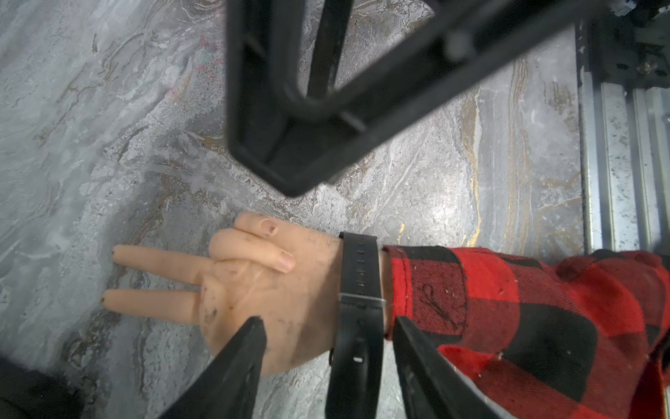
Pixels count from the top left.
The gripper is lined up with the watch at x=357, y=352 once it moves 1.1 cm to the right and 1.1 cm down.
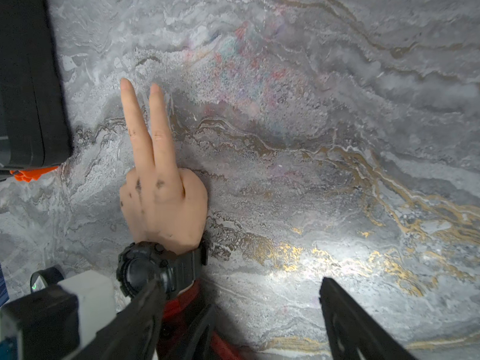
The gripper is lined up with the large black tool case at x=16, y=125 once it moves 29.1 cm to the left and 2.8 cm up.
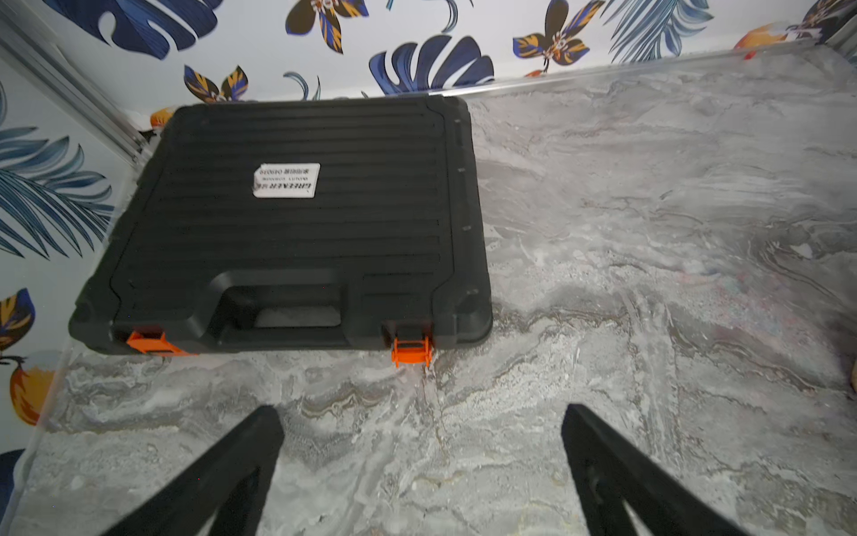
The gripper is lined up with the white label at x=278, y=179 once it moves 14.7 cm to the left and 1.2 cm up.
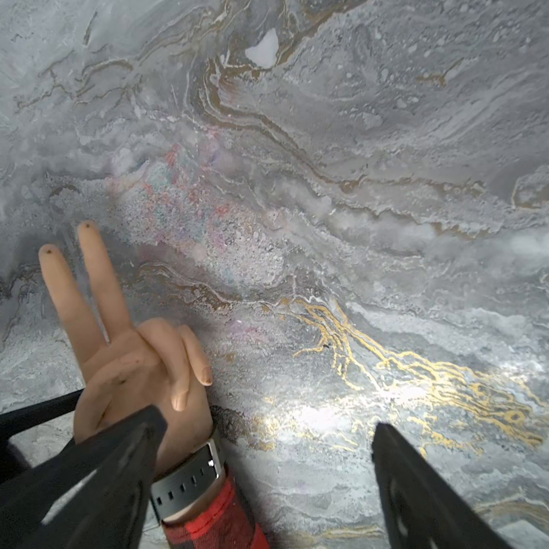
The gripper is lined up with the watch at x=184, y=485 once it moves 5.4 cm to the left and 11.5 cm down.
